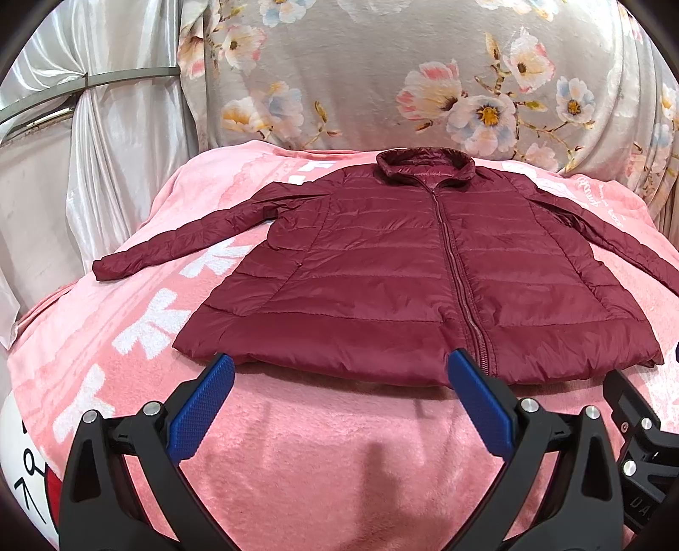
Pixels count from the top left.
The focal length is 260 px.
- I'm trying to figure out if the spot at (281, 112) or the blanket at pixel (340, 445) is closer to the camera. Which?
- the blanket at pixel (340, 445)
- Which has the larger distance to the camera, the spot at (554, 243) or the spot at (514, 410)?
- the spot at (554, 243)
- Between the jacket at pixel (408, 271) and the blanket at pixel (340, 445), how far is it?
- ~17.0 cm
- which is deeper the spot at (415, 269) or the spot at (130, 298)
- the spot at (130, 298)
